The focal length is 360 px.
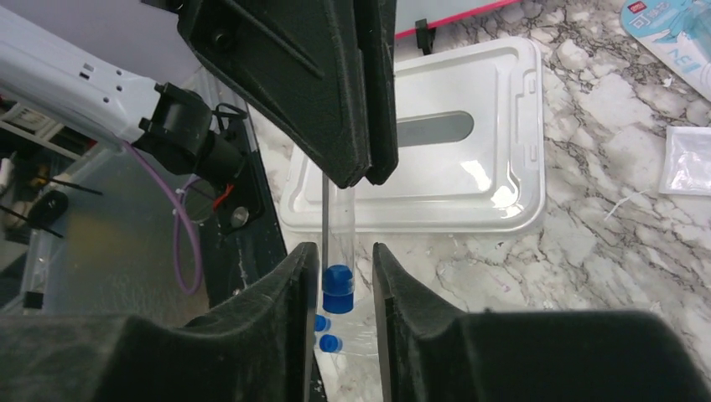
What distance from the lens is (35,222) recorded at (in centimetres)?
72.7

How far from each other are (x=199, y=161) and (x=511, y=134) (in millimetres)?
358

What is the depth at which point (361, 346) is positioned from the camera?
344 millimetres

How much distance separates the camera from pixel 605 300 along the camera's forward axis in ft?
0.885

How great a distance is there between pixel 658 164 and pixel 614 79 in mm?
92

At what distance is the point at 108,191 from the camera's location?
2.250ft

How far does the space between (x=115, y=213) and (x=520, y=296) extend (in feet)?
2.190

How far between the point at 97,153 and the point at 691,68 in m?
0.957

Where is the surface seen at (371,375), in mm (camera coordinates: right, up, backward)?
(12, -157, -329)

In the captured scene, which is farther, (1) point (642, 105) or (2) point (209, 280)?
(2) point (209, 280)

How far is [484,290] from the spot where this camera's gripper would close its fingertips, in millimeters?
207

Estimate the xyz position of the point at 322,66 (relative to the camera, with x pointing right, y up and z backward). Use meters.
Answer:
(-0.011, 0.044, -0.117)

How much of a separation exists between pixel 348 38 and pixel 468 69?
0.317 meters

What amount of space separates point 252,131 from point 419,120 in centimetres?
27.2

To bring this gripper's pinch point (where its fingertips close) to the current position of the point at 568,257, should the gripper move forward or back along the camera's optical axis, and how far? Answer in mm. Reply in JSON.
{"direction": "forward", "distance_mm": 143}

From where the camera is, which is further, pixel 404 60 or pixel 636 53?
pixel 404 60

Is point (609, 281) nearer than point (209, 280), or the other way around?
point (609, 281)

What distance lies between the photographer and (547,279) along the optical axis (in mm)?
293

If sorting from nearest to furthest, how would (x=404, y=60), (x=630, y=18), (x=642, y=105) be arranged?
(x=642, y=105)
(x=630, y=18)
(x=404, y=60)

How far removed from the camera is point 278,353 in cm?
7.6

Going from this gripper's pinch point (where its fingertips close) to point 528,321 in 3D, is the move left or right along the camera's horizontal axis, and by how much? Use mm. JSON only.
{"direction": "right", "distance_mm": 21}

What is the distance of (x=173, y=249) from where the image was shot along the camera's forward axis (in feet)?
1.728

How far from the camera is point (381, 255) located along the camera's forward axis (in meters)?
0.123

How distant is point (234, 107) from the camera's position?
549mm

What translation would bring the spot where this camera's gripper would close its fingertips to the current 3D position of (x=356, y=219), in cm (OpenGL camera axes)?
(0.4, 0.1, -23.5)

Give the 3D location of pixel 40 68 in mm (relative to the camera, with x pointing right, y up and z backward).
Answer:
(-292, 124, -331)

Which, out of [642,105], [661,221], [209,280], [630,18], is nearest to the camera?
[661,221]
